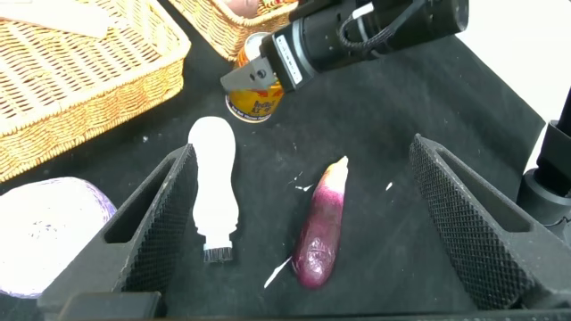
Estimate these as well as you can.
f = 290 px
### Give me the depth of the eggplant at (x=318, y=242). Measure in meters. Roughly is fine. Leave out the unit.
0.28

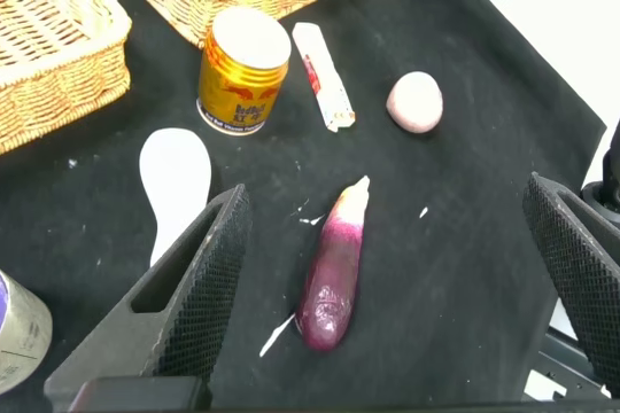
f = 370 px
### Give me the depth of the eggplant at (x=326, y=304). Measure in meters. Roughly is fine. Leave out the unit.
0.27

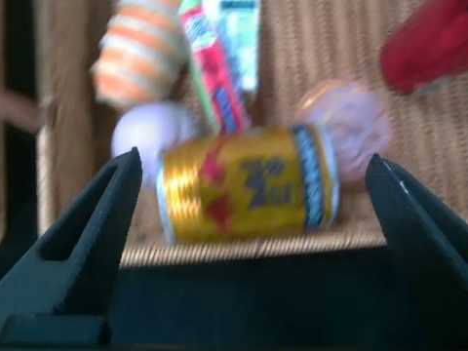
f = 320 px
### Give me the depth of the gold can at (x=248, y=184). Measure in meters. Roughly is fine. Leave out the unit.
0.17

